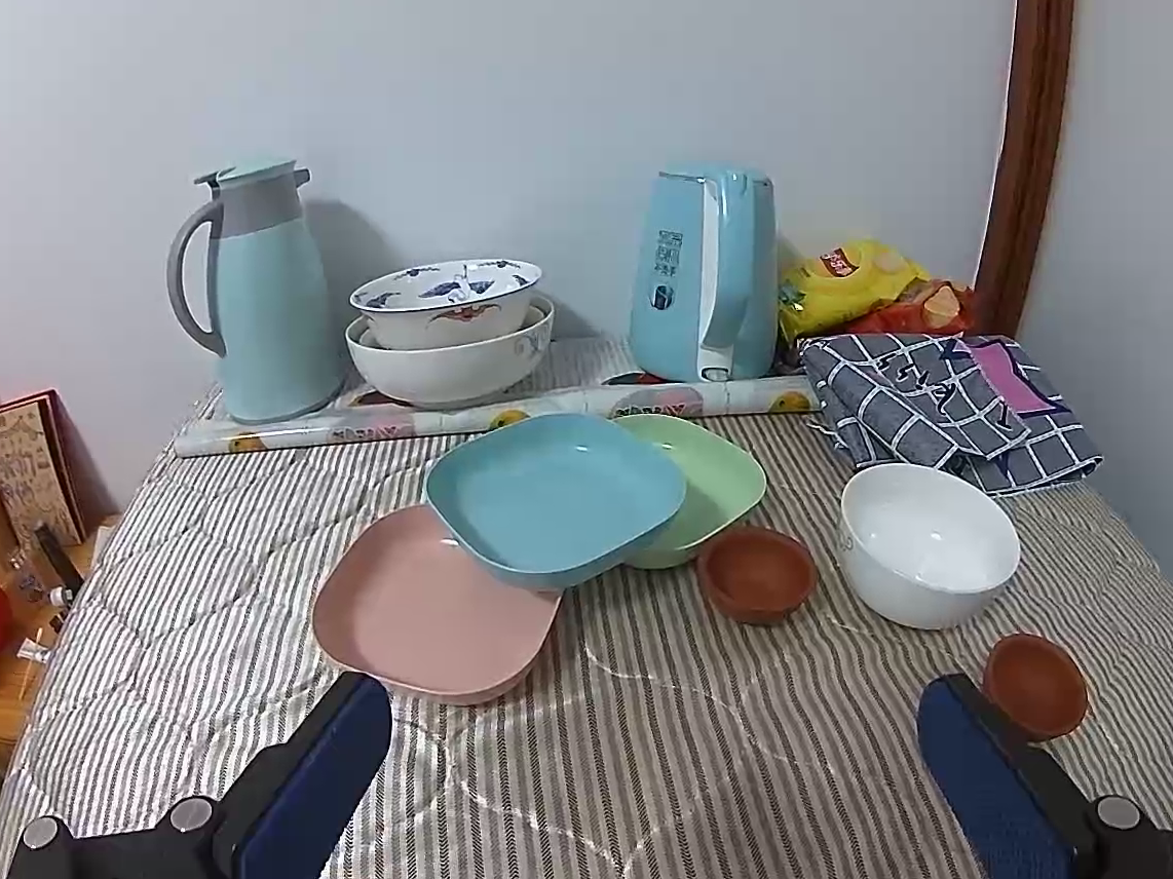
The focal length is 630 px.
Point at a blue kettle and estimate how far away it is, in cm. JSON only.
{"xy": [704, 296], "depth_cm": 53.4}
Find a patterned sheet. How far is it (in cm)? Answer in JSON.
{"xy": [686, 876], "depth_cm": 24.9}
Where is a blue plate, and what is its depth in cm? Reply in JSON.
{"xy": [550, 500], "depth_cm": 40.0}
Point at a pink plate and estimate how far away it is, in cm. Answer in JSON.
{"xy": [412, 611], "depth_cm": 35.8}
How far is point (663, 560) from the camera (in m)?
0.392
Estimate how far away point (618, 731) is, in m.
0.311
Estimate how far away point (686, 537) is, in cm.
42.8
